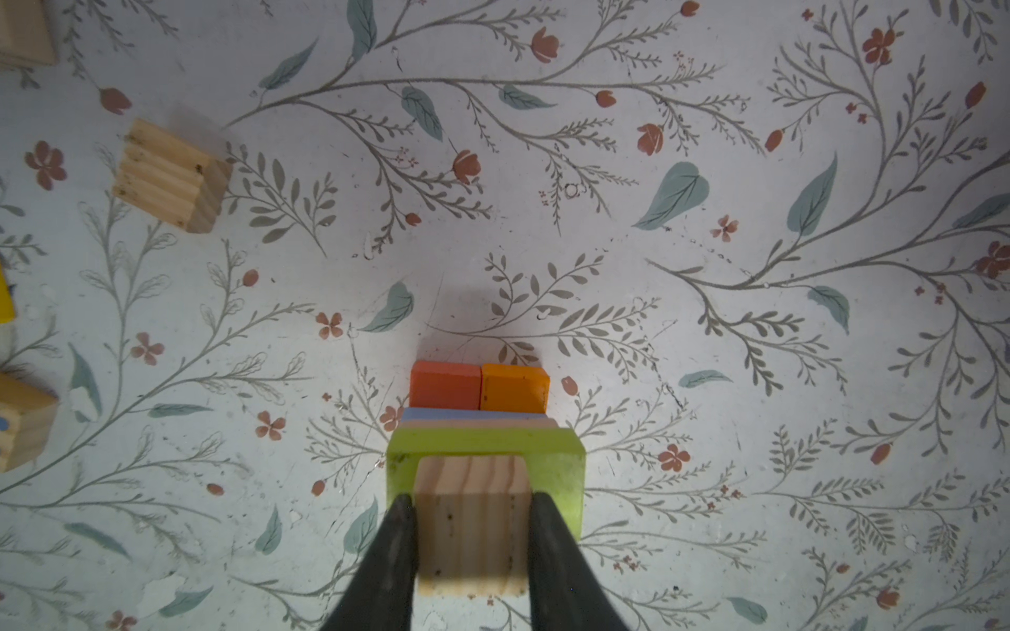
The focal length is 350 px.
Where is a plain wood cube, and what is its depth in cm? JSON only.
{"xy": [473, 525], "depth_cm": 8.6}
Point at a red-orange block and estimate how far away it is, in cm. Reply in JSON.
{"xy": [446, 384], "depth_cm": 14.8}
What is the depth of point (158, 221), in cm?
15.2
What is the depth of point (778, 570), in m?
0.183
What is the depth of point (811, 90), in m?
0.146
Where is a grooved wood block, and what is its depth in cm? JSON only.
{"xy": [169, 177], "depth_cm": 13.6}
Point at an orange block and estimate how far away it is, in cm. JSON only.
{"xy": [513, 388], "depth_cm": 15.0}
